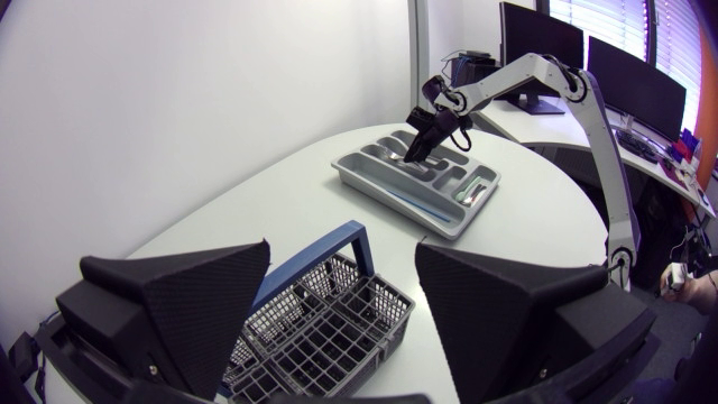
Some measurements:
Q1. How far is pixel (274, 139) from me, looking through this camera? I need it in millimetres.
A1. 783 millimetres.

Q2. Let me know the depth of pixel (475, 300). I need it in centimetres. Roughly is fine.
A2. 6 centimetres.

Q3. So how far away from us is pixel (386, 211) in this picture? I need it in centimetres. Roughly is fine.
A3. 56 centimetres.

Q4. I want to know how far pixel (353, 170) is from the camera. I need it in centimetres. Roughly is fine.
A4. 69 centimetres.

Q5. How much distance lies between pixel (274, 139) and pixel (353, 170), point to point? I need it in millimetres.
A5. 287 millimetres.

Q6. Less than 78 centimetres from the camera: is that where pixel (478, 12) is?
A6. No.

